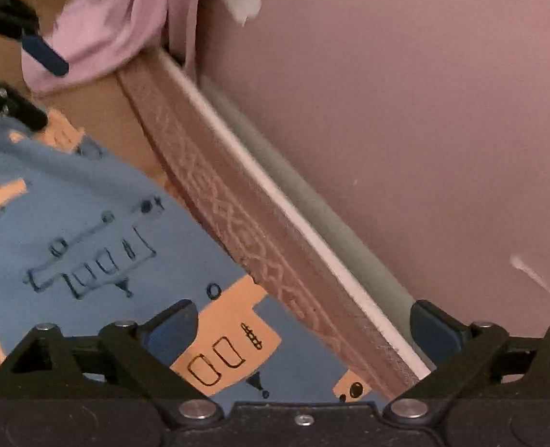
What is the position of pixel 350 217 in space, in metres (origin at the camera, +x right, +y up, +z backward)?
(0.055, 0.004, -0.261)

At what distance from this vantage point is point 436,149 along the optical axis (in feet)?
0.635

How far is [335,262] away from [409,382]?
3.50 inches

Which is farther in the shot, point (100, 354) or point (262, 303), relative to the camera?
point (262, 303)

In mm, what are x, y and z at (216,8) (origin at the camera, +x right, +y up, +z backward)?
(-68, 232, -341)

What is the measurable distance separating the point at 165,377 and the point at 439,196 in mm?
184

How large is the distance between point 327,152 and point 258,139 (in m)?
0.068

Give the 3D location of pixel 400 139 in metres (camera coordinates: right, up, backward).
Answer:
(0.078, 0.053, -0.213)

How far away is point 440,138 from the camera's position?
0.189 metres

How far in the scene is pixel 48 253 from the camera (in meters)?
0.184

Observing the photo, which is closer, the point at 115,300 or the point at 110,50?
the point at 115,300

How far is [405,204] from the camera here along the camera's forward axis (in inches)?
8.68

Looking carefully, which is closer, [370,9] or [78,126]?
[370,9]

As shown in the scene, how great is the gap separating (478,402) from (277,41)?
29.9 cm

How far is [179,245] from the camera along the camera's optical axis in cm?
21.2

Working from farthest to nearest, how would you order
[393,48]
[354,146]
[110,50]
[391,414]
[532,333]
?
1. [110,50]
2. [354,146]
3. [393,48]
4. [532,333]
5. [391,414]

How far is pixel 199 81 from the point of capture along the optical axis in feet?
1.257

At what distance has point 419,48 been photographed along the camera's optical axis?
7.20 inches

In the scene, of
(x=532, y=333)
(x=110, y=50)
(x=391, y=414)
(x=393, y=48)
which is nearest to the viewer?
(x=391, y=414)

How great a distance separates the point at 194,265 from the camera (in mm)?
205

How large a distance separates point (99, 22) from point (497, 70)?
403 millimetres

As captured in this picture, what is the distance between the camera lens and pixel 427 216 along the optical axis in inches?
8.25

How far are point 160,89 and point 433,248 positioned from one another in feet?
0.898
